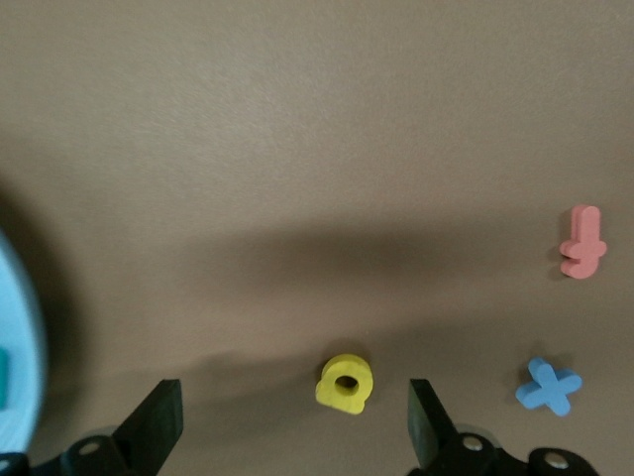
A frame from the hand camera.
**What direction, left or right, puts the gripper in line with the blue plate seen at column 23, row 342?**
Left.

